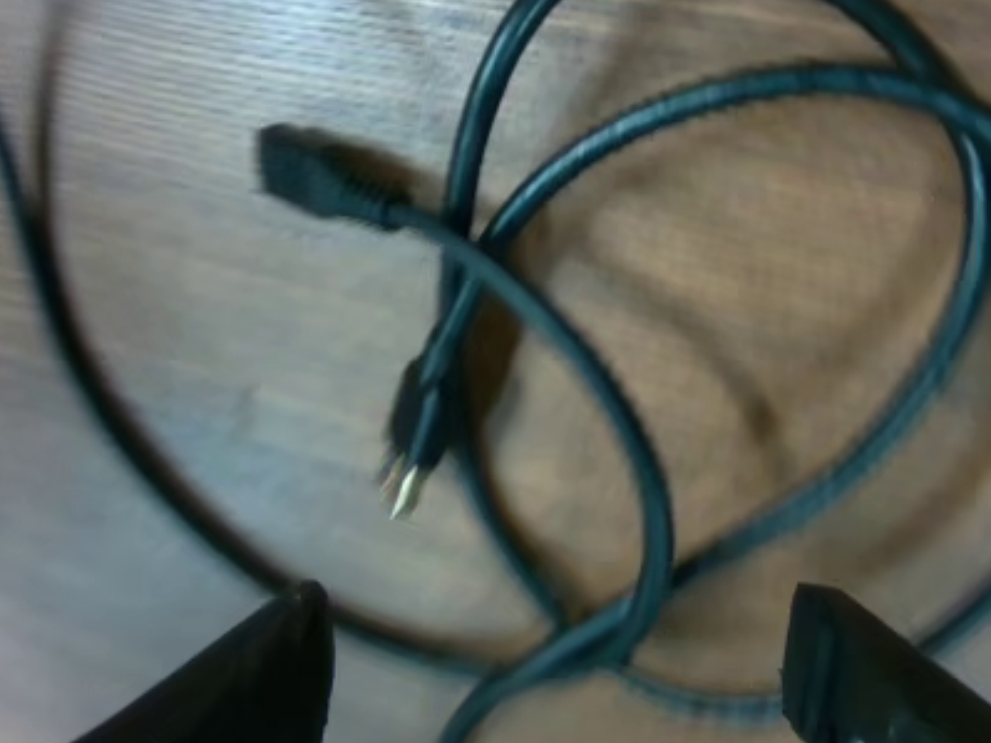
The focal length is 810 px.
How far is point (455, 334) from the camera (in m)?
0.166
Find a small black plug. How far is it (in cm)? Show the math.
Position in the image: (311, 180)
Edges: (314, 212), (343, 145)
Span in the image = √((343 − 314)² + (212 − 145)²) = 73 px
Real span ≈ 1.6 cm
Distance from the camera = focal length × real span ÷ span in the image = 810 × 1.6 ÷ 73 = 17.8 cm
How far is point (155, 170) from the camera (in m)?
0.184
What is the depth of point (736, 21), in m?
0.141
